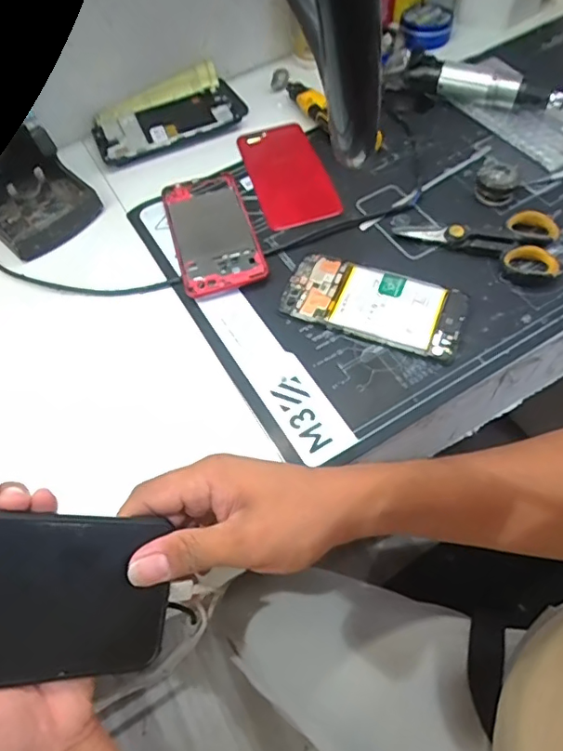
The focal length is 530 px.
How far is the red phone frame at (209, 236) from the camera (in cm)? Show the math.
Edge pixels: (200, 179), (229, 291)
Actual size across the line of sight ~ 10.9 cm
Apparent size = sqrt((229 - 200)**2 + (291 - 179)**2) = 116 px
Depth = focal length * actual size / apparent size = 530 * 10.9 / 116 = 49.8 cm
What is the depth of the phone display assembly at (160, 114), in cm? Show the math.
Edge pixels: (99, 153), (232, 89)
Actual size across the line of sight ~ 15.8 cm
Apparent size = sqrt((232 - 99)**2 + (153 - 89)**2) = 148 px
Depth = focal length * actual size / apparent size = 530 * 15.8 / 148 = 56.6 cm
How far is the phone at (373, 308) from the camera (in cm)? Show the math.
Edge pixels: (289, 283), (462, 329)
Actual size across the line of sight ~ 15.1 cm
Apparent size = sqrt((462 - 289)**2 + (329 - 283)**2) = 179 px
Depth = focal length * actual size / apparent size = 530 * 15.1 / 179 = 44.7 cm
